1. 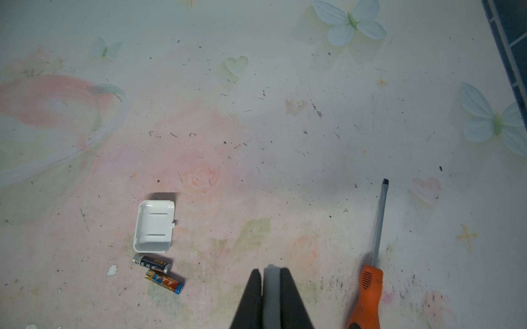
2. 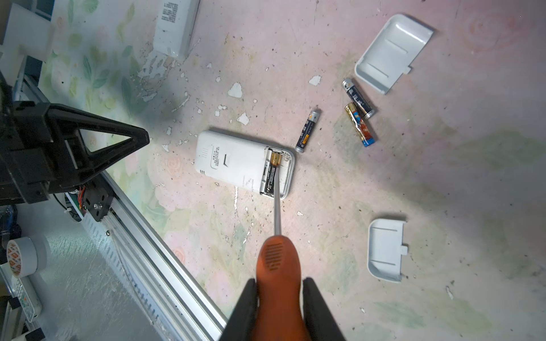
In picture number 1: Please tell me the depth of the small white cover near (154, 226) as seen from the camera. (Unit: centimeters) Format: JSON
{"estimate_cm": 22.1}

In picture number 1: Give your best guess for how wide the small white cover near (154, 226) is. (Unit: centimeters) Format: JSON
{"estimate_cm": 4.1}

